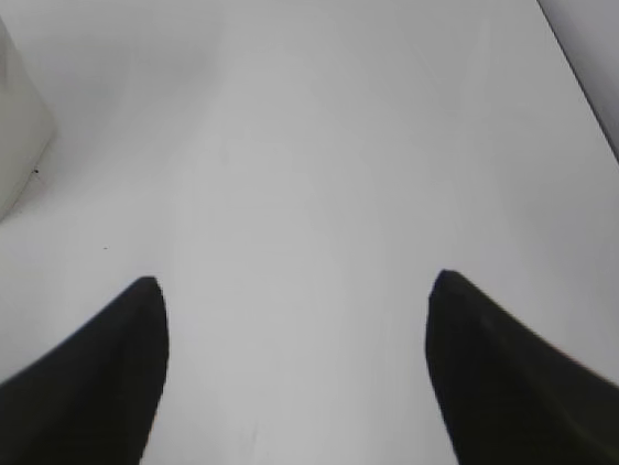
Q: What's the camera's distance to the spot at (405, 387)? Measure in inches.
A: 12.1 inches
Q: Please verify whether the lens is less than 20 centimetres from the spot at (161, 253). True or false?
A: false
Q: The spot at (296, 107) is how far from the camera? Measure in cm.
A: 41.7 centimetres
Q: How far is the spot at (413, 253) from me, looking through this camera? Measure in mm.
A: 354 millimetres
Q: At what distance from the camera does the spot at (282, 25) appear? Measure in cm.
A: 47.1 centimetres
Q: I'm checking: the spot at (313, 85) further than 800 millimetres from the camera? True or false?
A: false
